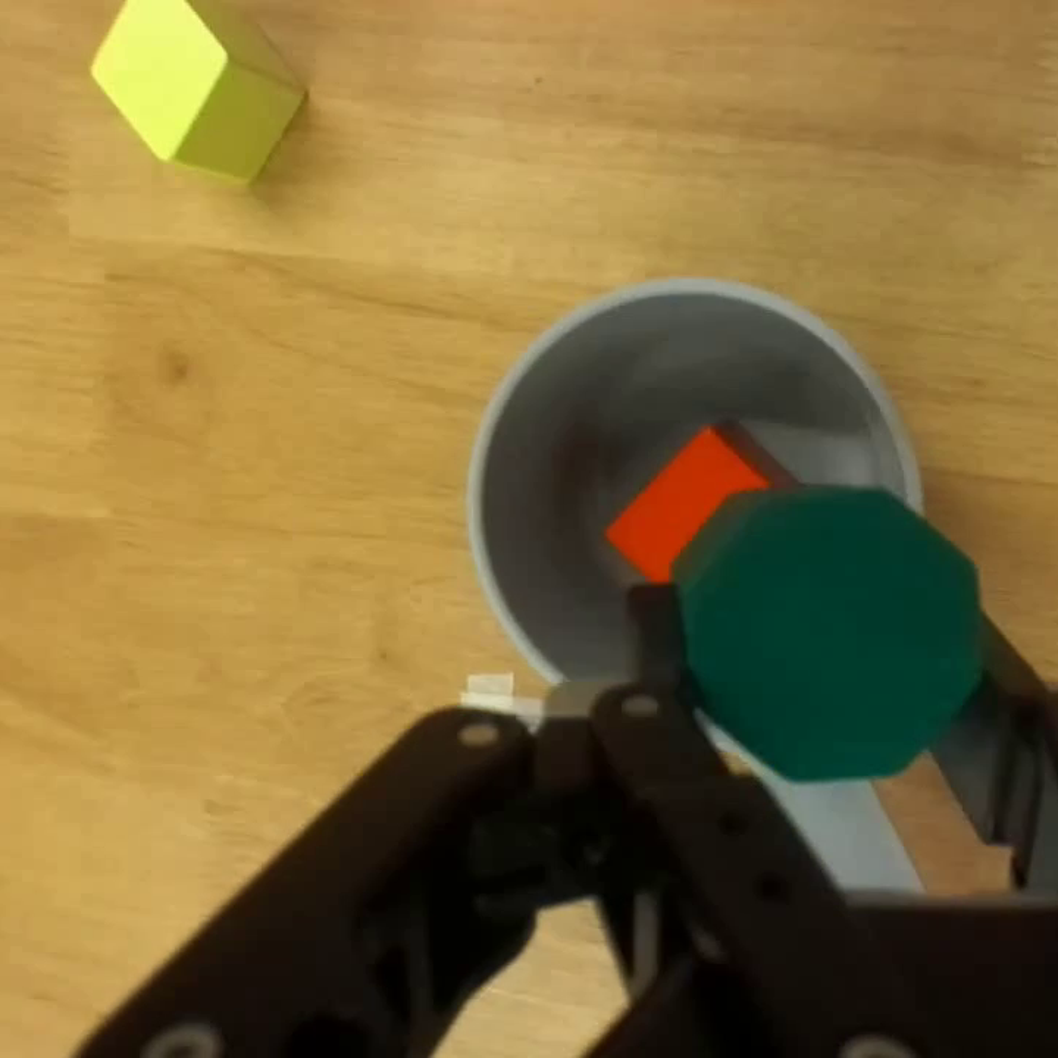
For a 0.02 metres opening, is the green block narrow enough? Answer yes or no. No
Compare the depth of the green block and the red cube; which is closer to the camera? Comparing the green block with the red cube, the nearer to the camera is the green block.
